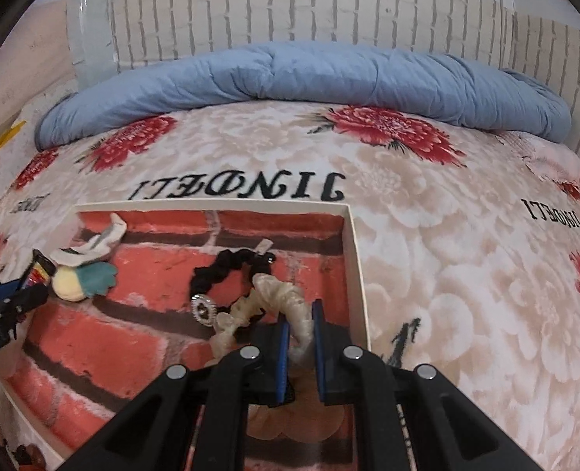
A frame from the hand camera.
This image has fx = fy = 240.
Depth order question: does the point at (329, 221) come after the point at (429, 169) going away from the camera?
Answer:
No.
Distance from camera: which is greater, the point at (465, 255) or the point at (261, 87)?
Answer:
The point at (261, 87).
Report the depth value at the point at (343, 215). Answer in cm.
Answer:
20.0cm.
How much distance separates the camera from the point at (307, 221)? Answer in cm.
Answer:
20.8cm.
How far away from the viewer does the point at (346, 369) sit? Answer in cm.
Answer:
6.9cm.
